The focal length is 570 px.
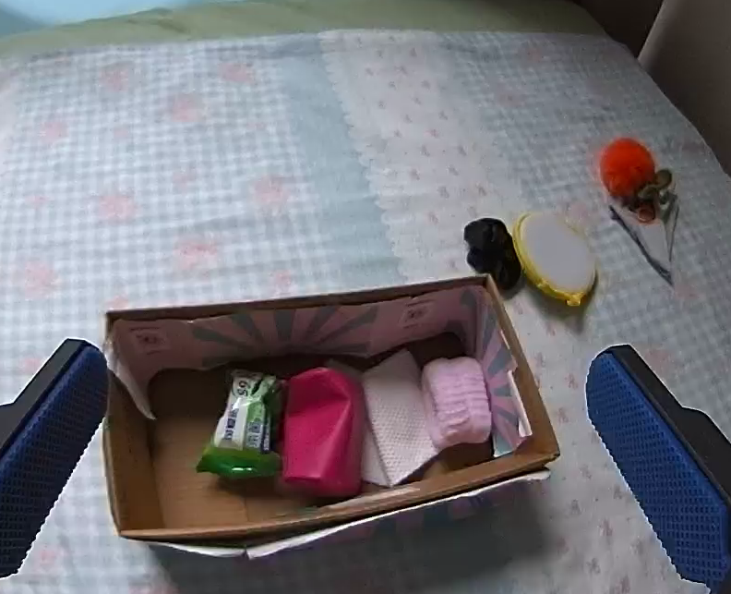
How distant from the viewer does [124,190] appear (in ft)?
1.92

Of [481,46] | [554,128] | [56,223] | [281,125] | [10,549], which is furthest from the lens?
[481,46]

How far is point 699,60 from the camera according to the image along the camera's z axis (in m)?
0.88

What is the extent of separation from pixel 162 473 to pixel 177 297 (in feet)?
0.58

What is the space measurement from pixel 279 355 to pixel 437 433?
155 mm

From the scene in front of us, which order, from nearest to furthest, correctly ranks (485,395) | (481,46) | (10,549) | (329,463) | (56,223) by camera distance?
(10,549) → (329,463) → (485,395) → (56,223) → (481,46)

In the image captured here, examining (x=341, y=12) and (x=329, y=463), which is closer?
(x=329, y=463)

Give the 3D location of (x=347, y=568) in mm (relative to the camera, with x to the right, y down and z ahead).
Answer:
(-13, 229, 437)

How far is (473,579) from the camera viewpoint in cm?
44.2

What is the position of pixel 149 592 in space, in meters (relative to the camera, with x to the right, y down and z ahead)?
(-0.170, 0.251, 0.399)

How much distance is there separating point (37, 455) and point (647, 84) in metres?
0.95

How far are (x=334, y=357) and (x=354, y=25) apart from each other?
51.7 cm

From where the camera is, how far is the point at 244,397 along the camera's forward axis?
0.45m

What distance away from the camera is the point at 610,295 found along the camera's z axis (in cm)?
60.0

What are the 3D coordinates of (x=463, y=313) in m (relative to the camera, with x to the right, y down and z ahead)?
(0.090, 0.016, 0.518)

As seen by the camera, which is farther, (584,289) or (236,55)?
(236,55)

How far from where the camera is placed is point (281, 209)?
602 mm

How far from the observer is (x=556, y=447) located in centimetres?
41.0

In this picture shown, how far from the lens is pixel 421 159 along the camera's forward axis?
66.1 cm

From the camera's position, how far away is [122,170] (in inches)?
23.55

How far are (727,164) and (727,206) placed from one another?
0.920 feet

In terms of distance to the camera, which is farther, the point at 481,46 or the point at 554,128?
the point at 481,46
